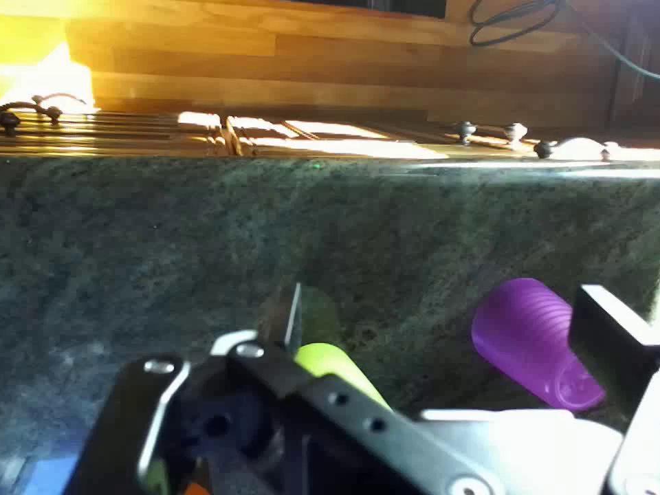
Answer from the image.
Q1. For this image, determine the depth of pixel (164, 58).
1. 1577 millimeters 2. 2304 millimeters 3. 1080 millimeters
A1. 3. 1080 millimeters

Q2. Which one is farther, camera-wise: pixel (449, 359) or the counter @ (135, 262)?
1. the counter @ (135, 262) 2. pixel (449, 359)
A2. 2. pixel (449, 359)

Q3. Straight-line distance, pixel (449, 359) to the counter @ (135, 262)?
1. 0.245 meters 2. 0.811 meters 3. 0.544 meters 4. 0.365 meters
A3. 1. 0.245 meters

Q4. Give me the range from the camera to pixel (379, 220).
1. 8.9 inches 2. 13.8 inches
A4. 2. 13.8 inches

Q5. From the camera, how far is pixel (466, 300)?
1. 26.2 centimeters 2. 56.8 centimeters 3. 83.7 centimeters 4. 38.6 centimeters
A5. 4. 38.6 centimeters

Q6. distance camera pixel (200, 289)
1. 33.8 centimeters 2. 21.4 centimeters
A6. 1. 33.8 centimeters

